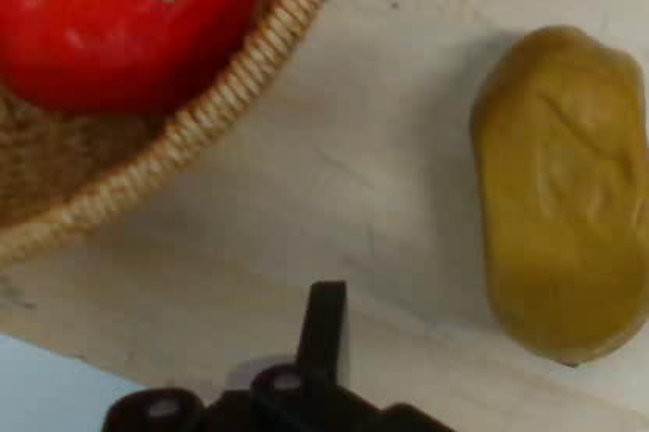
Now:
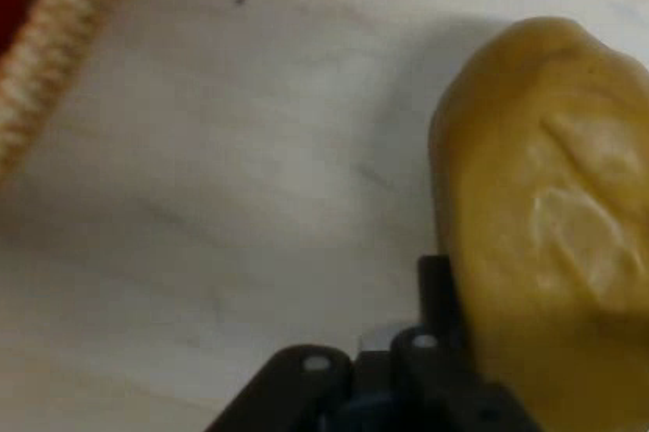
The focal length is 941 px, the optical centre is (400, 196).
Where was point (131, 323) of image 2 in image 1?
[305, 246]
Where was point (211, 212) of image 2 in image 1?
[367, 165]
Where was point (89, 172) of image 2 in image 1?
[278, 132]
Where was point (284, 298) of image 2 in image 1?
[421, 231]
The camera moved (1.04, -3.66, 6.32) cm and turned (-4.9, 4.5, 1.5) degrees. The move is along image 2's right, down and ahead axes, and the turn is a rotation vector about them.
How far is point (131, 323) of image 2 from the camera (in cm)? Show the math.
Match in image 1: (305, 246)
Lens distortion: small
Without the rotation = (305, 246) rotated by (4.9, -4.5, -1.5) degrees = (230, 169)
Disparity in y = 169 - 323 = -154 px
Pixels from centre = 169 - 196 = -27 px
Depth = (focal length * move down - pixels from centre * move ahead) / disparity = (941 * (-3.66) - (-27) * 6.32) / (-154) = (-3444.06 - (-170.64)) / (-154) = -3273.42 / (-154) = 21.3 cm
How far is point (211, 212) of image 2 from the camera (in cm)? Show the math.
Match in image 1: (367, 165)
Lens distortion: small
Without the rotation = (367, 165) rotated by (4.9, -4.5, -1.5) degrees = (290, 85)
Disparity in y = 85 - 212 = -127 px
Pixels from centre = 85 - 196 = -111 px
Depth = (focal length * move down - pixels from centre * move ahead) / disparity = (941 * (-3.66) - (-111) * 6.32) / (-127) = (-3444.06 - (-701.52)) / (-127) = -2742.54 / (-127) = 21.6 cm
